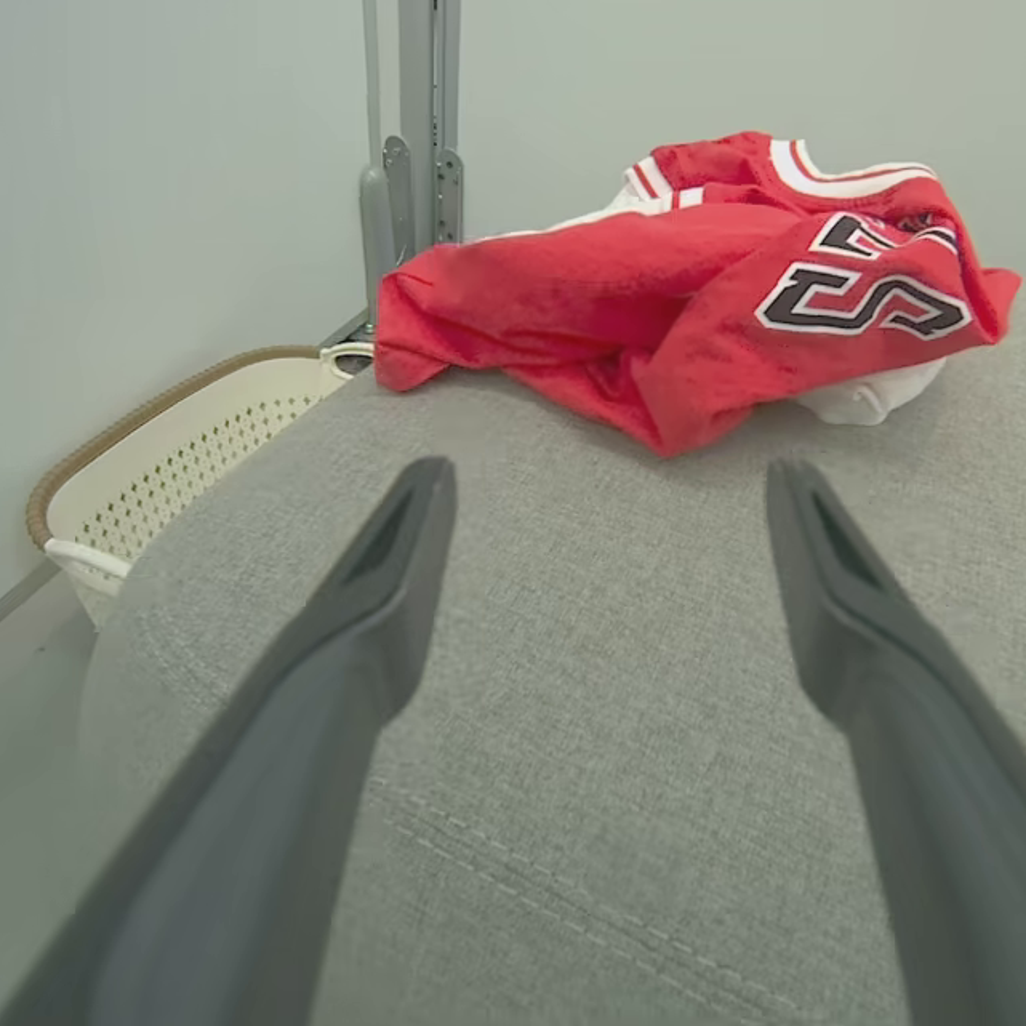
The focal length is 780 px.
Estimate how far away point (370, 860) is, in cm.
20.9
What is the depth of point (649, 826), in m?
0.20
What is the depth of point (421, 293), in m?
0.33
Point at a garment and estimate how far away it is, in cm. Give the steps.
Location: (708, 282)
Edge pixels: (375, 347), (976, 251)
Apparent size = √((976 − 375)² + (347 − 251)²) = 609 px
Real size ≈ 23.1 cm
Depth = focal length × real size / apparent size = 780 × 23.1 / 609 = 29.6 cm
